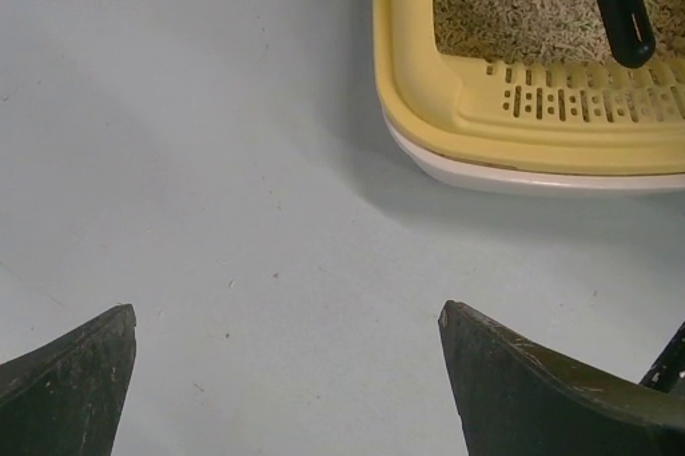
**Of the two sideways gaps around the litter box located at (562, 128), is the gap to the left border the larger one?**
yes

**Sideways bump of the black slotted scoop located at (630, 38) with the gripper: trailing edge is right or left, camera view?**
left

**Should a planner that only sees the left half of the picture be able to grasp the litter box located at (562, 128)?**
no

